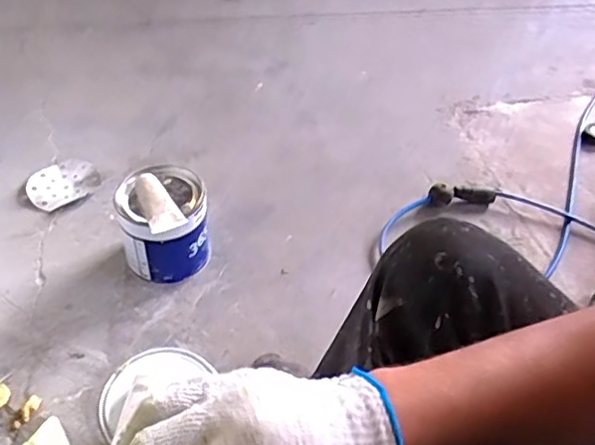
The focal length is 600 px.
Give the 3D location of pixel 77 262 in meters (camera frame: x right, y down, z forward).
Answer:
(-0.393, 0.072, 1.064)

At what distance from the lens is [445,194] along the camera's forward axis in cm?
119.1

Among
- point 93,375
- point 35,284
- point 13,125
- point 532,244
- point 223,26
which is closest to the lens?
point 93,375

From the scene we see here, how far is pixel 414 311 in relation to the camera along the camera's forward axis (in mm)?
486

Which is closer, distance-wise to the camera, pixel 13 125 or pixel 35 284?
pixel 35 284

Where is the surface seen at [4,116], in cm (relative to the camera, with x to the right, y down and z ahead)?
(-67.1, -24.3, 136.4)

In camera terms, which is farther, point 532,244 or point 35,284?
point 532,244

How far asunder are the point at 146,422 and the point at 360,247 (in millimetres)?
878

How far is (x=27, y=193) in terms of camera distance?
118.7cm

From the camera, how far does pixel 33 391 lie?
89.0 cm

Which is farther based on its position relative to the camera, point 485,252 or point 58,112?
point 58,112

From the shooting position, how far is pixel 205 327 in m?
0.974

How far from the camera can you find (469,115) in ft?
4.768

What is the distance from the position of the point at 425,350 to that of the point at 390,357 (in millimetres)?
36

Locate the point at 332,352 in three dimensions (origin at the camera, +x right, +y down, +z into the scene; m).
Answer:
(0.041, 0.150, 0.687)

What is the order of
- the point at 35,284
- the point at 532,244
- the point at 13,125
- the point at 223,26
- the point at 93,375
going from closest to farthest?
the point at 93,375, the point at 35,284, the point at 532,244, the point at 13,125, the point at 223,26

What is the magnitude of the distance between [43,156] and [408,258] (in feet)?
3.356

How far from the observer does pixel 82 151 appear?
1.285m

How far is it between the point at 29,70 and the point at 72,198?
49.6 cm

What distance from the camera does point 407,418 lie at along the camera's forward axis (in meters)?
0.312

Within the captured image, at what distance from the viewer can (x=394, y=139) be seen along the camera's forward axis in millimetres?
1314

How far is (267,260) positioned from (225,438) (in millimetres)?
823

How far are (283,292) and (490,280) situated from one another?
56.6 cm
